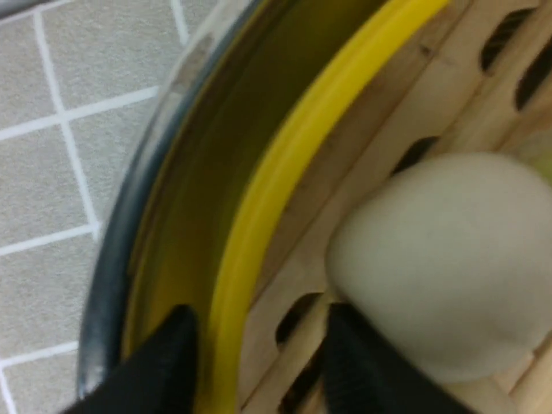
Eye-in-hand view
Query: Please determine how far apart the white bun at x=451, y=259 and the spot at x=346, y=235 are. Give it in mm.
Result: 20 mm
Query: Please determine how far apart the spot at x=133, y=140 and the spot at x=422, y=352 are.
A) 112 mm
B) 158 mm
C) 79 mm
D) 56 mm
Result: A)
Query: Please determine how far apart the spot at x=97, y=51 and the spot at x=528, y=222 are.
A) 96 mm
B) 134 mm
Result: B)
Query: Please determine how far apart the spot at x=372, y=305 and the spot at x=50, y=31 are.
A) 14 mm
B) 63 mm
C) 30 mm
D) 135 mm
Result: D)
Query: From this vantage point, how far off is the spot at x=50, y=31?
A) 165 mm
B) 85 mm
C) 44 mm
D) 319 mm
Result: A)
Query: Of the spot at x=97, y=51 and the white bun at x=451, y=259, which sits deeper in the scene?
A) the white bun at x=451, y=259
B) the spot at x=97, y=51
Result: B)
Query: Distance of the spot at x=346, y=235 from camera < 200 mm?
A) Yes
B) No
Result: A)
